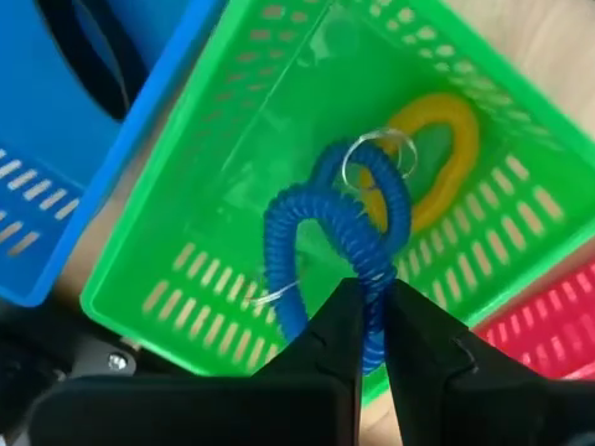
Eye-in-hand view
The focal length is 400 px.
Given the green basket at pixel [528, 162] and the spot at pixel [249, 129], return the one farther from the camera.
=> The spot at pixel [249, 129]
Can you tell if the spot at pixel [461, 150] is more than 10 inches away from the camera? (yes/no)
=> No
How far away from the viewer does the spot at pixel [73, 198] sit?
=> Approx. 7.6 inches
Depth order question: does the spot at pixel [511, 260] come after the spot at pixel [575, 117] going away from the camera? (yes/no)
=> No
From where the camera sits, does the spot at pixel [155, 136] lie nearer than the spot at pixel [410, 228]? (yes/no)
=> No
